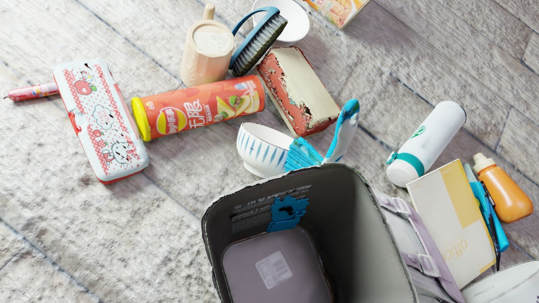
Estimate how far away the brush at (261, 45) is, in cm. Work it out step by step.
Opposite edges: (279, 9), (229, 69)
True size across the line of sight ≈ 14.2 cm
Apparent size = √((279 - 229)² + (69 - 9)²) = 78 px
Focal length ≈ 390 px
Depth = focal length · true size / apparent size = 390 · 14.2 / 78 = 71.0 cm
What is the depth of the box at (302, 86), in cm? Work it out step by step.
Opposite edges: (269, 49), (323, 130)
True size across the line of sight ≈ 17.8 cm
Apparent size = √((323 - 269)² + (130 - 49)²) = 97 px
Depth = focal length · true size / apparent size = 390 · 17.8 / 97 = 71.6 cm
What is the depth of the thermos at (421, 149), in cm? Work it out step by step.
Opposite edges: (461, 107), (391, 181)
True size across the line of sight ≈ 20.2 cm
Apparent size = √((461 - 391)² + (181 - 107)²) = 102 px
Depth = focal length · true size / apparent size = 390 · 20.2 / 102 = 77.2 cm
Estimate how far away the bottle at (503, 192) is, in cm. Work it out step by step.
Opposite edges: (480, 152), (516, 221)
True size across the line of sight ≈ 15.5 cm
Apparent size = √((516 - 480)² + (221 - 152)²) = 78 px
Depth = focal length · true size / apparent size = 390 · 15.5 / 78 = 77.5 cm
